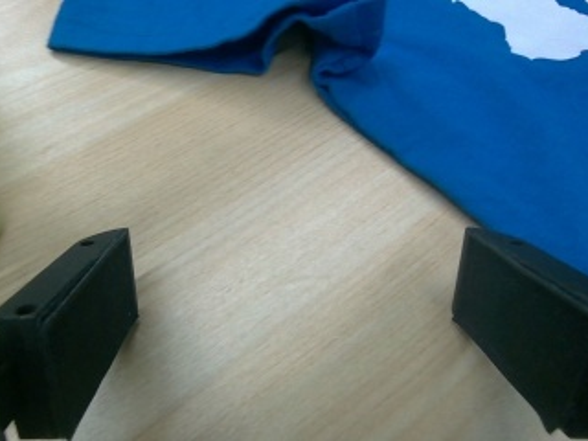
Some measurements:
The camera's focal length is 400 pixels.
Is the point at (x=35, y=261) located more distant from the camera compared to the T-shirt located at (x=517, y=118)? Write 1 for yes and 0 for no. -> 0
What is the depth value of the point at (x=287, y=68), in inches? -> 5.6 in.
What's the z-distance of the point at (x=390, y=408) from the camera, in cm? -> 9.4 cm.
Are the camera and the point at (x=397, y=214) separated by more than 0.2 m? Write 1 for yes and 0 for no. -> 0
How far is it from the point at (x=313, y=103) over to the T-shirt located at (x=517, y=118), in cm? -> 6.7 cm.
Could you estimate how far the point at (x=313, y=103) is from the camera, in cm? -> 13.6 cm.
